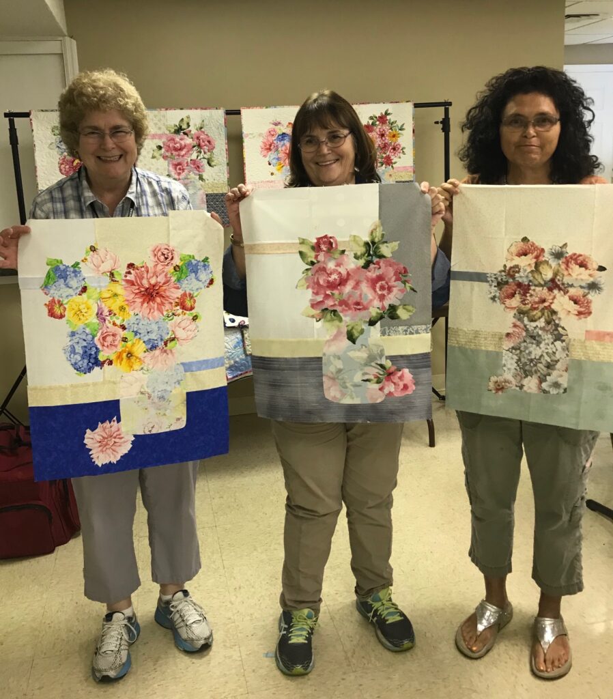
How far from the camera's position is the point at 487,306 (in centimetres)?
144

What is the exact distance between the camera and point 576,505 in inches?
58.1

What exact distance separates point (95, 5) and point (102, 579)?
9.10 feet

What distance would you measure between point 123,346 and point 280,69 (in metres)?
2.42

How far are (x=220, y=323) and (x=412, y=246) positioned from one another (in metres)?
0.49

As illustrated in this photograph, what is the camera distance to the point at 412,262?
139 centimetres

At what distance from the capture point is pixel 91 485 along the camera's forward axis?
1.49m

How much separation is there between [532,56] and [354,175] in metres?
2.77

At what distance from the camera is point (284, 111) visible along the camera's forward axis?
10.4 feet

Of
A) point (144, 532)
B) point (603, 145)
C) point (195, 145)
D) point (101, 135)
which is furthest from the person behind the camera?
point (603, 145)

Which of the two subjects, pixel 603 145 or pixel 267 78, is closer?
pixel 267 78

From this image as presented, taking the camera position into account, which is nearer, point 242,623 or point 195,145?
point 242,623

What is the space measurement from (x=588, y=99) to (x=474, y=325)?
1.93 ft

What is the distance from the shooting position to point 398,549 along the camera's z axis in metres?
2.11

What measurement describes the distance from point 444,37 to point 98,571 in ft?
10.8

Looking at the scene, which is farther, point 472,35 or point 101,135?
point 472,35

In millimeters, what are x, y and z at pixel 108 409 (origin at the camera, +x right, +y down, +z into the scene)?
(-463, 141, 1426)

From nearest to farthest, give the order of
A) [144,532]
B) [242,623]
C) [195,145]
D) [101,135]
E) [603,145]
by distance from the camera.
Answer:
[101,135] < [242,623] < [144,532] < [195,145] < [603,145]

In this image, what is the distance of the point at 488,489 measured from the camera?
1.52 m

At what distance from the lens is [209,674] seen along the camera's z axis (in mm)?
1562

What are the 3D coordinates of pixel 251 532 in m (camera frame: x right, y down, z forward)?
(-0.20, 0.68, 2.26)

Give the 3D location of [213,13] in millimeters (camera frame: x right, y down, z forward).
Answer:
(-484, -1747, 3164)

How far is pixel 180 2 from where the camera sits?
10.2ft
